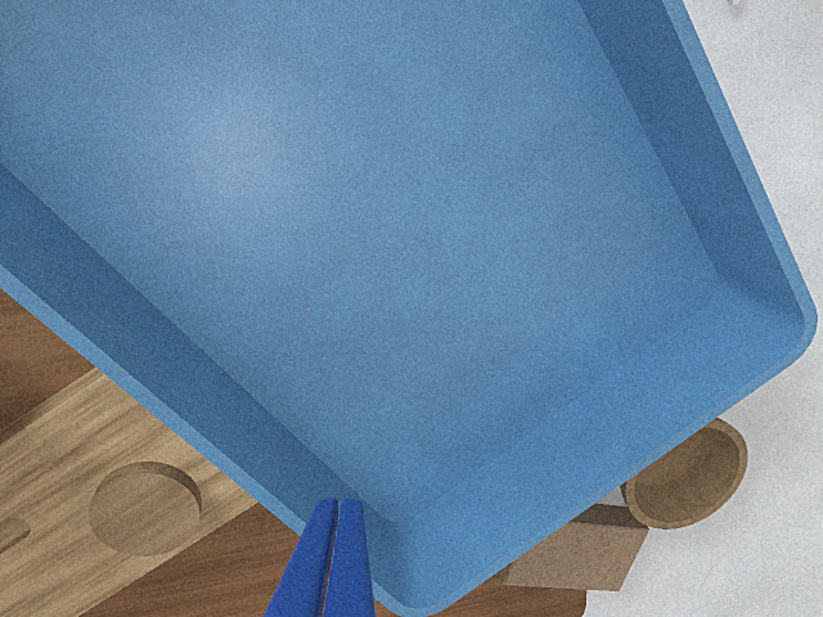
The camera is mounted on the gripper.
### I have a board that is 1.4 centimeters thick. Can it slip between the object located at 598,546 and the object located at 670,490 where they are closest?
no

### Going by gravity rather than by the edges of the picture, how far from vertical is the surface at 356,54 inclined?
90 deg

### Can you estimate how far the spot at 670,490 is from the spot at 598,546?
4.3 centimeters

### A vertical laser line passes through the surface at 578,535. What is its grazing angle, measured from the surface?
90 deg

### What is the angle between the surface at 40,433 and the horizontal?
0 deg

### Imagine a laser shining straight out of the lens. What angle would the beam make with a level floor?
65 deg

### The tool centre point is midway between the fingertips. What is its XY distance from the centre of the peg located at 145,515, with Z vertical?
10.3 centimeters

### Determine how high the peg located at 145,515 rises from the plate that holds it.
0.7 centimeters

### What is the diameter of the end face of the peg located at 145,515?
3.7 centimeters

